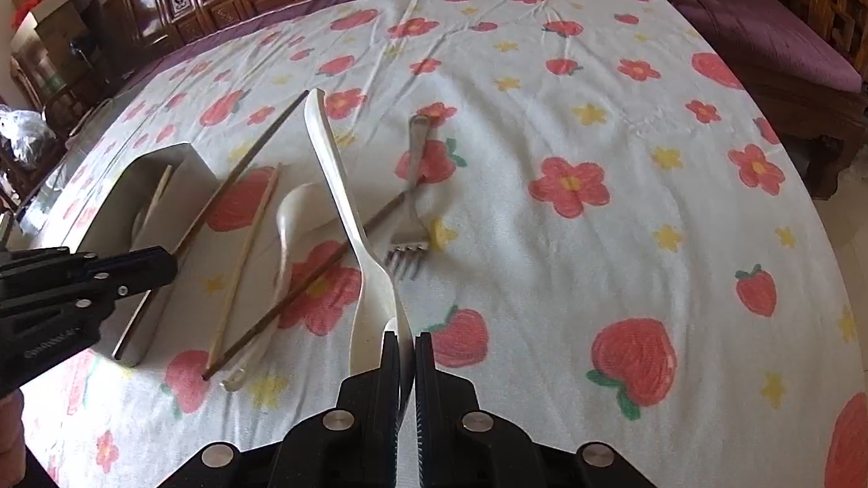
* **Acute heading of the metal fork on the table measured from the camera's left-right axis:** 85°
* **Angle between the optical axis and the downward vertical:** 37°
